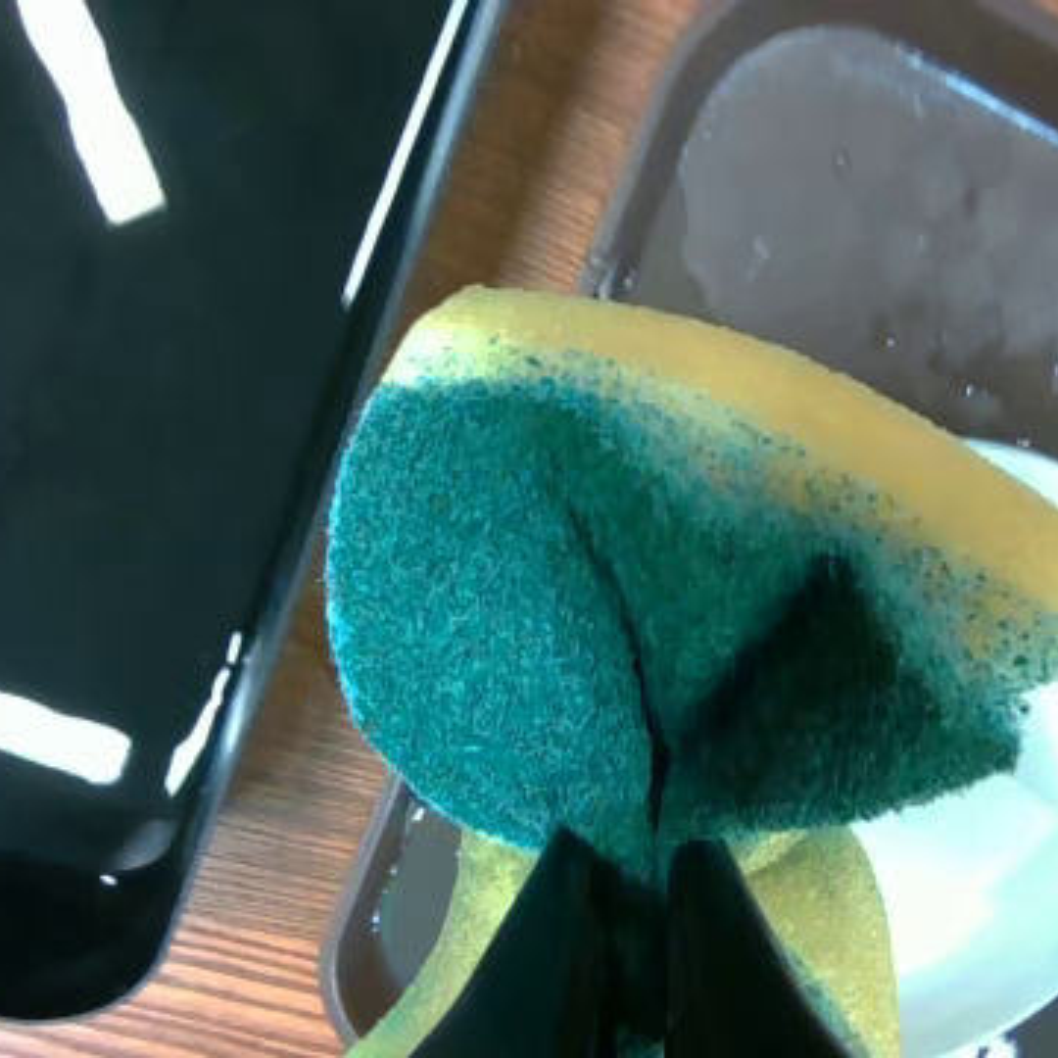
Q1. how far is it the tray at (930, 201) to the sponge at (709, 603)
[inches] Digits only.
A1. 6.6

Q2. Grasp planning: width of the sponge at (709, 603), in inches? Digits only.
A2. 2.6

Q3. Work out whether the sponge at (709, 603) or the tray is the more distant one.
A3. tray

